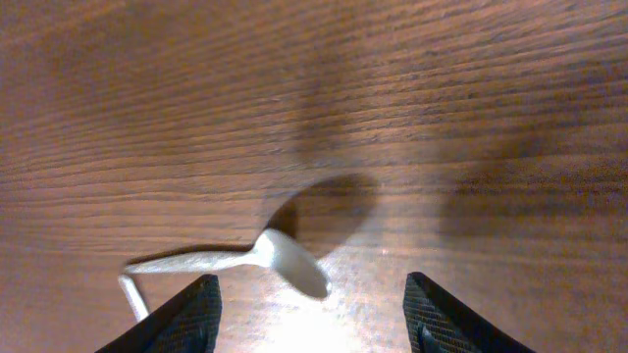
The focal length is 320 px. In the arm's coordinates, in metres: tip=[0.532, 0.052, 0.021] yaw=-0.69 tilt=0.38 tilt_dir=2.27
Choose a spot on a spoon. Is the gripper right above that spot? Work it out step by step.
Spoon: at (278, 254)
Going straight down, the gripper lands at: (339, 243)
Error right in the picture ≈ -0.026 m
Error up in the picture ≈ -0.011 m
Picture right, in the arm's axes = (cos(yaw), sin(yaw)) = (cos(-0.69), sin(-0.69)) = (0.771, -0.637)
Picture up, in the arm's axes = (-sin(yaw), cos(yaw)) = (0.637, 0.771)
Move = error right · picture right + error up · picture up = -0.026 · (0.771, -0.637) + (-0.011) · (0.637, 0.771) = (-0.027, 0.008) m
Goal = tip + move = (0.532, 0.052) + (-0.027, 0.008) = (0.505, 0.060) m
Distance to move = √((-0.027)² + 0.008²) = 0.028 m
Lined up (within 0.02 m)? 0.028 ≥ 0.02, so no
